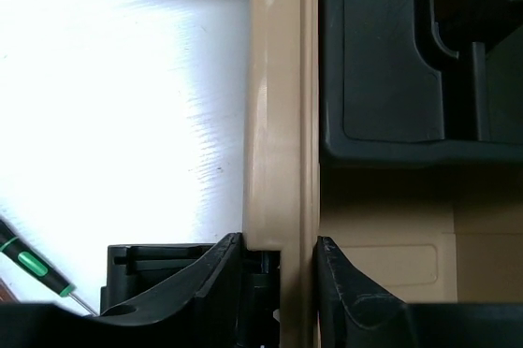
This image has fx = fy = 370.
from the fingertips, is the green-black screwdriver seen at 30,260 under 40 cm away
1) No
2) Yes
2

